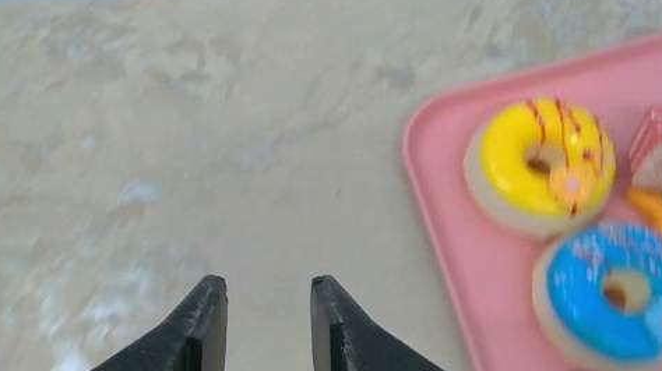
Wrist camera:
Centring the yellow doughnut seen at (539, 159) horizontally in the photo means moving it to the left.
Measured against the blue doughnut seen at (643, 336), the yellow doughnut seen at (539, 159) falls to the left in the image.
Sliding the blue doughnut seen at (643, 336) over to the yellow doughnut seen at (539, 159) would move it in the image in this vertical direction: up.
